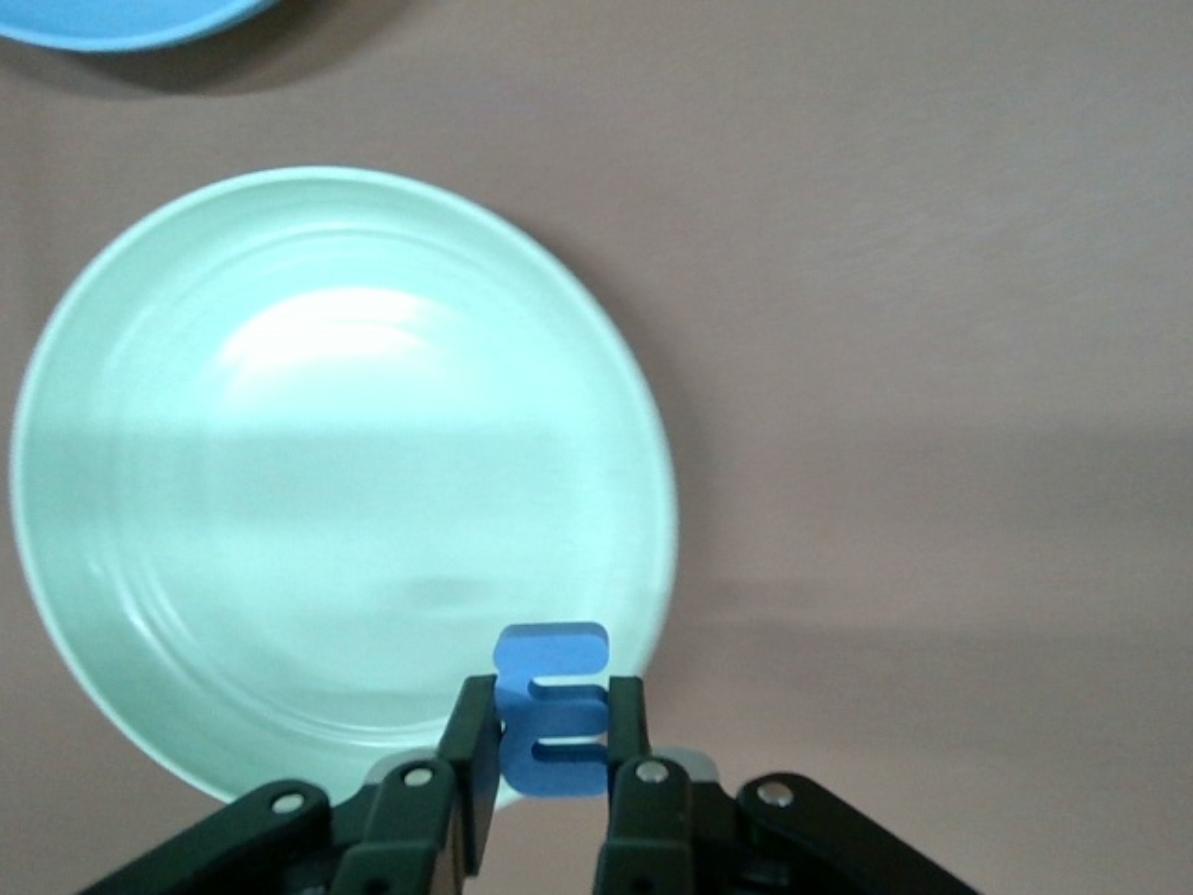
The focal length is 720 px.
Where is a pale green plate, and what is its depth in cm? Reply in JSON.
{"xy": [338, 437], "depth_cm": 23.0}
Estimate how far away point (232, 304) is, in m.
0.225
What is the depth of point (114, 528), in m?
0.236
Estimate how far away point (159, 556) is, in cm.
23.9
